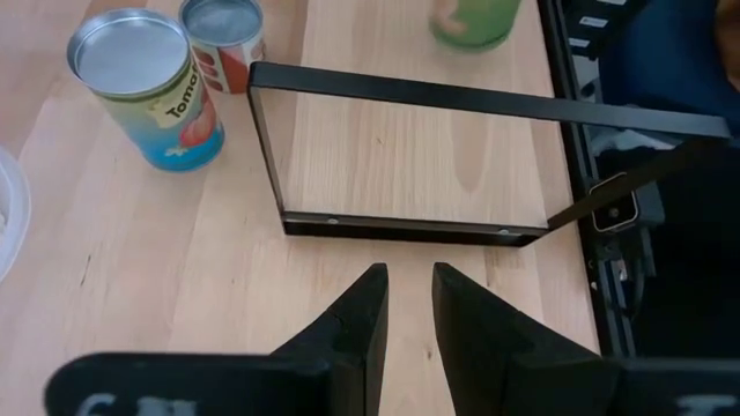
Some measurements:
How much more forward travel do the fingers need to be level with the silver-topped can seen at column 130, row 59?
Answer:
Roughly 5.8 in
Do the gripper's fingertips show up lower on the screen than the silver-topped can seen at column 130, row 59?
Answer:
Yes
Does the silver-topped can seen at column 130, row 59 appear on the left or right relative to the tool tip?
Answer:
Left
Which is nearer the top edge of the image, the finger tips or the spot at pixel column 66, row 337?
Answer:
The finger tips
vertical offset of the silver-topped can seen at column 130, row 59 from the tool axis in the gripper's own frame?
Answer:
Up 2.6 in
